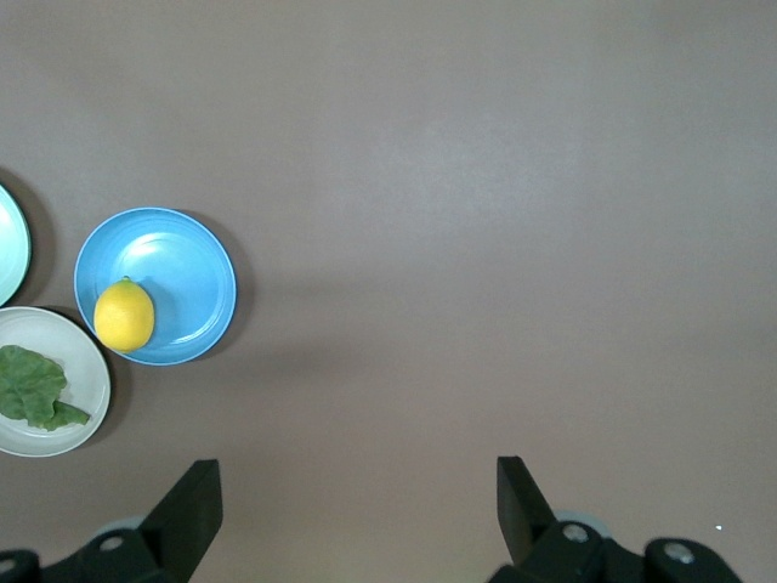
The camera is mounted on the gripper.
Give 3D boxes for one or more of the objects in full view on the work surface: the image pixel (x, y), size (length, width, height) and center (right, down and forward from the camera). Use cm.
- blue plate: [188, 277]; [19.9, 18.7, 2.4]; [-29.3, -0.8, 60.2] cm

